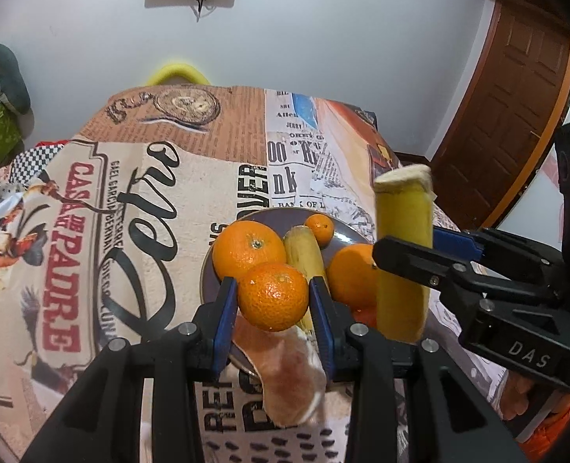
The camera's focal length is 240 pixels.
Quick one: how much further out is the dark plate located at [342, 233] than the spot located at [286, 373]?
About 12.7 centimeters.
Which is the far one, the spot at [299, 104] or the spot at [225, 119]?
I'd go with the spot at [299, 104].
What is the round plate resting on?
The plate is resting on a cloth printed with words and pictures.
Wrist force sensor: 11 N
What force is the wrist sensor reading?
The wrist force sensor is reading 11 N.
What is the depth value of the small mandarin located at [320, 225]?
That's 24.9 centimeters.
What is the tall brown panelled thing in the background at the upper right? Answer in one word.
Door
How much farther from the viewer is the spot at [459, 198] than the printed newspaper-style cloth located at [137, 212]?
I'd say 141.4 centimeters.
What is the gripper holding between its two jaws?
A small round orange fruit
